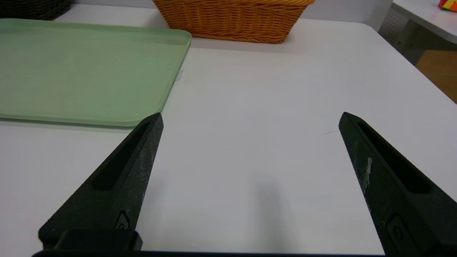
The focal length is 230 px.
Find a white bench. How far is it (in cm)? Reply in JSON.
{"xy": [271, 106], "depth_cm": 29.6}
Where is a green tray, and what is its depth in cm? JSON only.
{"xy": [82, 71], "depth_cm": 33.4}
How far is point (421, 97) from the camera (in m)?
0.330
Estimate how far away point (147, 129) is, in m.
0.103
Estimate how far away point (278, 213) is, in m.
0.193
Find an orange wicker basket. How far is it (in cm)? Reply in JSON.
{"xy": [231, 19], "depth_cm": 40.4}
